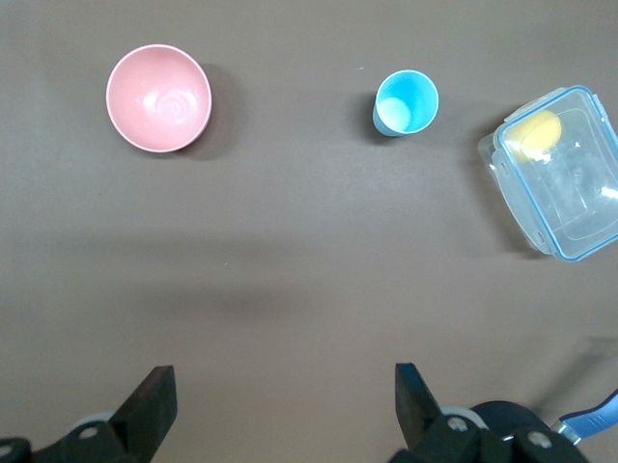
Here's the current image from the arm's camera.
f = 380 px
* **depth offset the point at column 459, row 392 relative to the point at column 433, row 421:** 18.0 in
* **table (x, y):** column 284, row 391
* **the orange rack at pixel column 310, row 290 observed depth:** No orange rack in this image
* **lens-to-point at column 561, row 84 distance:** 20.9 in
